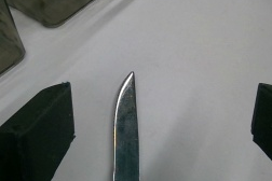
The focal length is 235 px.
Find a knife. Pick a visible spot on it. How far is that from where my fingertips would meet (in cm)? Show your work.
Where the fingertips would meet: at (162, 96), depth ≈ 11.4 cm
Knife: at (125, 140), depth ≈ 14.4 cm
Forward = object depth − fingertip depth = 14.4 − 11.4 = 3.0 cm
Right of the fingertips ≈ -2.0 cm
Down from the fingertips ≈ 2.9 cm
Total distance = √(forward² + right² + down²) = √(3.0² + (-2.0)² + 2.9²) = 4.6 cm
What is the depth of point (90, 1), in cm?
22.1
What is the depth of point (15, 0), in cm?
19.6
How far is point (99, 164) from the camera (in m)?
0.14
